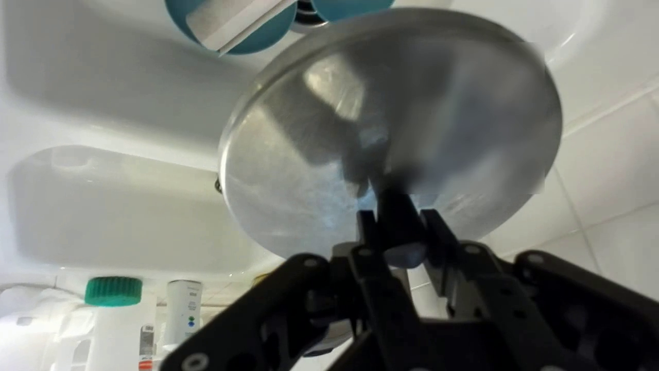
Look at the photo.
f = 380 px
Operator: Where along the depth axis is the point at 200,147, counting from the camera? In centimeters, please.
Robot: Close to 46.9 centimeters.
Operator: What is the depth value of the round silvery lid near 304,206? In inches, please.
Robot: Somewhere near 7.2 inches.
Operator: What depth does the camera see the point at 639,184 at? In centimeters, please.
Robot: That's 39.0 centimeters.
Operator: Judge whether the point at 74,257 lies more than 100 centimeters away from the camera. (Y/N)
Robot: N
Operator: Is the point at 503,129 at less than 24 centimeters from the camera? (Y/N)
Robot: Y
